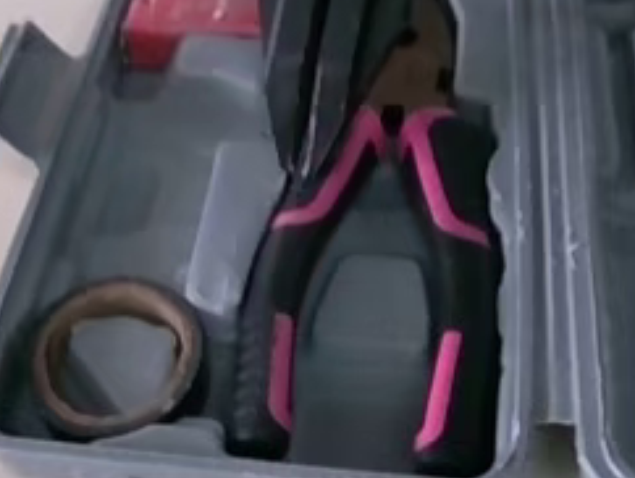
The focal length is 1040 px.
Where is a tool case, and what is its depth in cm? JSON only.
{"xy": [628, 40], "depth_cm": 27.9}
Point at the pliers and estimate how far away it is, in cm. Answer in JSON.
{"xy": [408, 124], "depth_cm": 26.0}
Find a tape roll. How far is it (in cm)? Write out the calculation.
Location: (116, 298)
Edges: (31, 382), (200, 330)
Size in the image = √((200 − 31)² + (382 − 330)²) = 177 px
Actual size ≈ 3.9 cm
Depth = focal length × actual size ÷ size in the image = 1040 × 3.9 ÷ 177 = 22.9 cm
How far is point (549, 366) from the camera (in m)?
0.213
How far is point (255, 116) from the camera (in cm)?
28.3
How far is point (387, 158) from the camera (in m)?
0.265
